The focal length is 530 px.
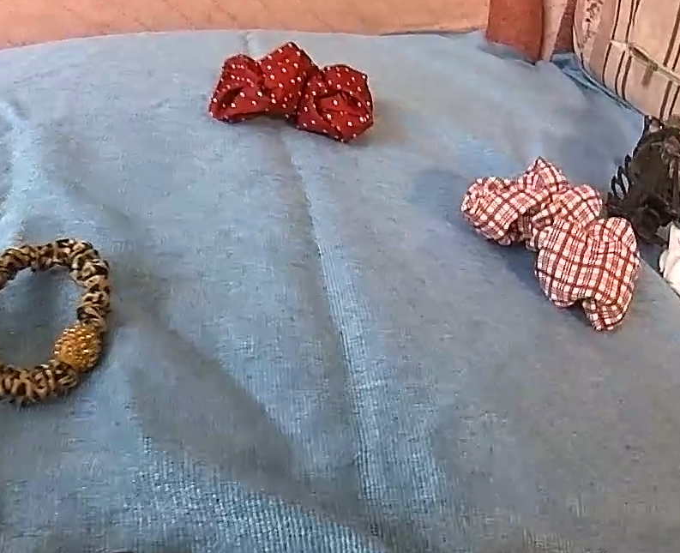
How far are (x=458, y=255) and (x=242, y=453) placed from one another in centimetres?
13.5

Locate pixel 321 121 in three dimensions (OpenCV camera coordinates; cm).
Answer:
(-0.6, -8.4, 27.6)

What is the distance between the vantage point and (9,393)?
123 mm

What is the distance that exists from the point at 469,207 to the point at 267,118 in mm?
134

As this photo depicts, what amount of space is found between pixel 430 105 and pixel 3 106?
0.29 m

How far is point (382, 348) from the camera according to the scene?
6.83 inches

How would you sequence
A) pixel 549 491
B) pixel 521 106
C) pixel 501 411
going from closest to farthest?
pixel 549 491
pixel 501 411
pixel 521 106

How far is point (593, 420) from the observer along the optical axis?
0.17 metres

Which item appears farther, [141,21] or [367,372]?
[141,21]

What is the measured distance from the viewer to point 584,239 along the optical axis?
8.10 inches

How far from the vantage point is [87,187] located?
0.723ft

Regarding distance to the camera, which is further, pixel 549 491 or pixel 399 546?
pixel 549 491

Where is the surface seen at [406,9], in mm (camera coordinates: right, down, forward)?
(90, -313, 558)

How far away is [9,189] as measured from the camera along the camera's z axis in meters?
0.21

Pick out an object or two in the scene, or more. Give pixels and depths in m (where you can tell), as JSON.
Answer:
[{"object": "red dotted scrunchie", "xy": [291, 91], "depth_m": 0.272}, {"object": "red checked scrunchie", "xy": [560, 241], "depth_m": 0.205}, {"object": "leopard hair band", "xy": [33, 333]}]

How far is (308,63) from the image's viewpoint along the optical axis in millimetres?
288

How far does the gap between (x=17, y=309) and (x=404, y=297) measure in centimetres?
13.9

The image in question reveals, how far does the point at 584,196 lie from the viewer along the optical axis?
9.03 inches
